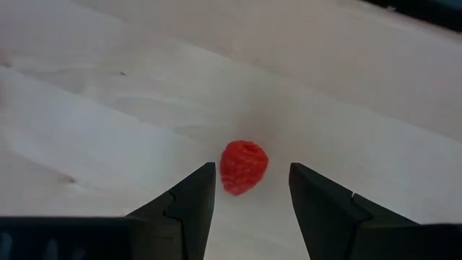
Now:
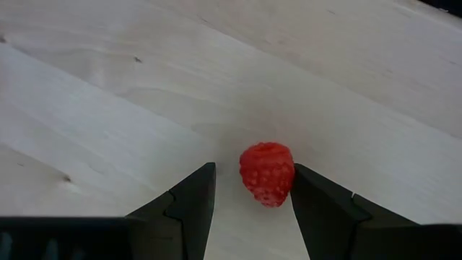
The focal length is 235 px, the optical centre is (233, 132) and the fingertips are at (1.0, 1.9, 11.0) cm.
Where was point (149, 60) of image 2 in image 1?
[134, 74]
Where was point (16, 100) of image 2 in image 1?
[20, 115]
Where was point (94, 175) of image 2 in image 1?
[95, 176]
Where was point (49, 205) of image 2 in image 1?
[58, 204]
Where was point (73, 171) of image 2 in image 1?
[76, 173]
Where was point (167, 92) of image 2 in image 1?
[151, 101]
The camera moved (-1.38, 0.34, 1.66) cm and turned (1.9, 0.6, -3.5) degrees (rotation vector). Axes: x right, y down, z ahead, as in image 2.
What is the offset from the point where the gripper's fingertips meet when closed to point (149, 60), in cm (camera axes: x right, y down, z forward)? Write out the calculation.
Same point in image 1: (134, 74)
Lens distortion: small
Corrected for the turn = (134, 74) rotated by (-1.9, -0.6, 3.5) degrees = (135, 76)
Shift in y = 76 - 60 = 16 px
Pixels from centre = 76 - 132 = -56 px
Depth = (focal length × move down - pixels from centre × move ahead) / shift = (235 × 0.34 - (-56) × 1.66) / 16 = (79.9 - (-92.96)) / 16 = 172.86 / 16 = 10.8 cm
Right of the camera = (x - centre x) × depth / focal length = (149 - 233) × 10.8 / 235 = -3.9 cm
Down from the camera = (y - centre y) × depth / focal length = (60 - 132) × 10.8 / 235 = -3.3 cm
Offset = (right, down, depth) - fingertips = (-3.9, -3.3, 10.8) - (1.0, 1.9, 11.0) = (-4.9, -5.2, -0.2) cm
Between the fingers? no
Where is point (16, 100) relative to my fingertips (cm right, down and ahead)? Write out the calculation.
Same point in image 1: (20, 115)
Lens distortion: small, but the parallax is too slight for a reliable depth
Depth by eye ≈ 11.8 cm
Right of the camera ≈ -11.1 cm
Down from the camera ≈ -1.6 cm
Offset = (right, down, depth) - fingertips = (-11.1, -1.6, 11.8) - (1.0, 1.9, 11.0) = (-12.1, -3.5, 0.8) cm
Between the fingers? no
